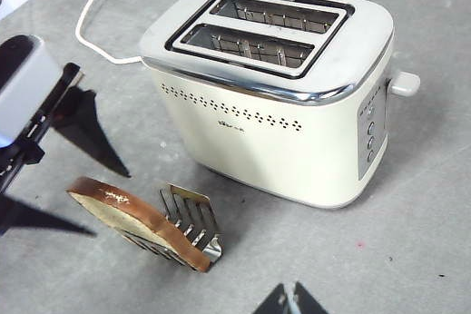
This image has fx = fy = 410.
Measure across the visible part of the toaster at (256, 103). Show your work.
Physical size ≈ 24.0 cm
Edge pixels: (164, 103), (387, 103)
Size in the image = 387 - 164 = 223 px
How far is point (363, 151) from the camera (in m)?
0.425
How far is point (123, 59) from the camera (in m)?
0.741
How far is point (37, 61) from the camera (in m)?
0.281
